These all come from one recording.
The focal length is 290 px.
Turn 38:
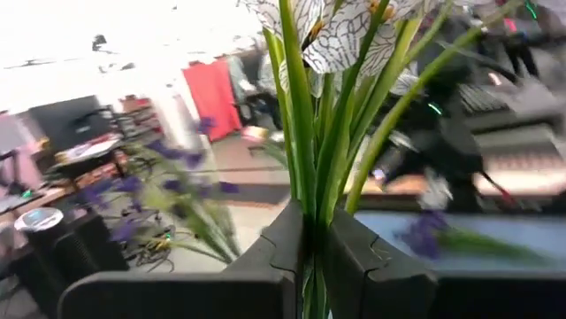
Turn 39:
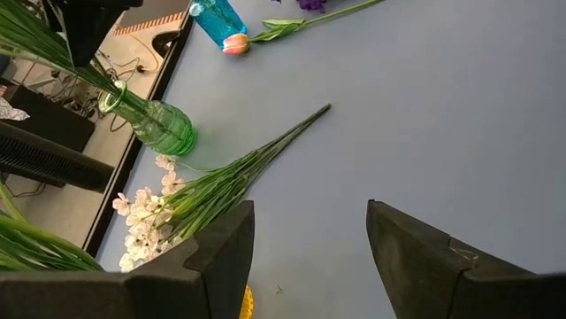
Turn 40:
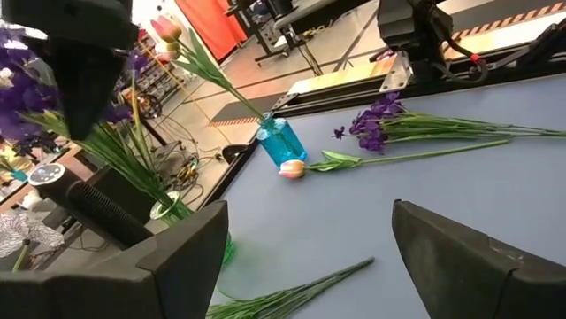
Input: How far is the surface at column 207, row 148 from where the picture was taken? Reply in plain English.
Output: Its depth is about 3.18 metres.
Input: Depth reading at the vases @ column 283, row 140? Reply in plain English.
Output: 0.52 metres, roughly.
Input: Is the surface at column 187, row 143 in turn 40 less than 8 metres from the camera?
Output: yes
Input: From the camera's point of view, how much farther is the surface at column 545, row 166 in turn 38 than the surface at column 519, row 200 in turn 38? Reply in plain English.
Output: Close to 0.11 metres.
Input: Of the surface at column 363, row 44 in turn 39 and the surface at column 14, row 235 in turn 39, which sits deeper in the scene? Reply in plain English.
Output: The surface at column 363, row 44 in turn 39 sits farther back.
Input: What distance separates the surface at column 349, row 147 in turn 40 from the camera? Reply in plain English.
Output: 0.50 metres or so.
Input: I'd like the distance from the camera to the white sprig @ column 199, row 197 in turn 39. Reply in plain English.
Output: Approximately 0.37 metres.
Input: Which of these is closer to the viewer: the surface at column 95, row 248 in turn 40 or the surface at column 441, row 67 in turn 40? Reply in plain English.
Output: the surface at column 441, row 67 in turn 40
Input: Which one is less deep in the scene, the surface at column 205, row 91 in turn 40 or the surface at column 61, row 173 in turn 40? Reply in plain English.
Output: The surface at column 61, row 173 in turn 40 is closest.
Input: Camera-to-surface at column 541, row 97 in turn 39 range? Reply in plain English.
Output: About 0.26 metres from the camera.
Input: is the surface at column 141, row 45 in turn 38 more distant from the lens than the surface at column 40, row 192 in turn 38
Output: yes
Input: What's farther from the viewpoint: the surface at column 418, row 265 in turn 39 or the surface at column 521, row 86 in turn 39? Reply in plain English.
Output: The more distant is the surface at column 521, row 86 in turn 39.
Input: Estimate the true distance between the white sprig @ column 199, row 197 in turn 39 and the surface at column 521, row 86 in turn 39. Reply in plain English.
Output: ~0.37 metres
